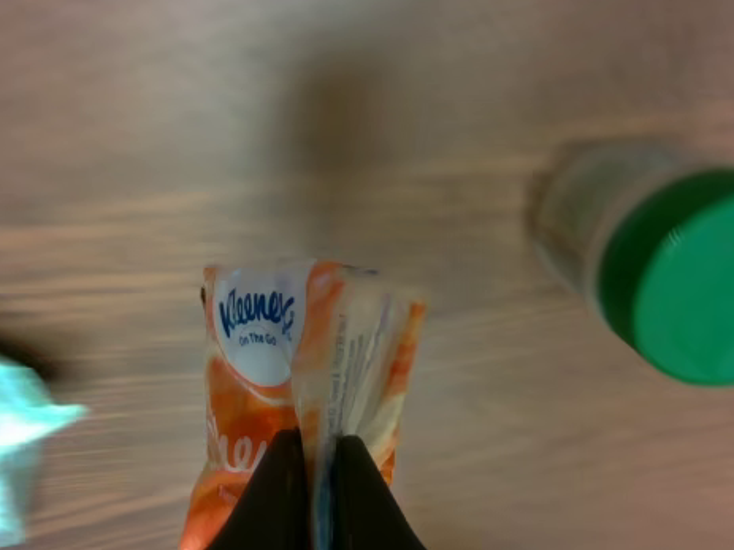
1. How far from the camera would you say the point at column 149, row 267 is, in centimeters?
22.7
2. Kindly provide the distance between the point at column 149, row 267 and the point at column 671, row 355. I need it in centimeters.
20.4
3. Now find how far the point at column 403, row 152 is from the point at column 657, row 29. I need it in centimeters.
10.8
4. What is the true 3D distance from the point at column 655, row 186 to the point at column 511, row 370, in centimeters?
12.6
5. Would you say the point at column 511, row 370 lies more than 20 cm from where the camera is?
yes
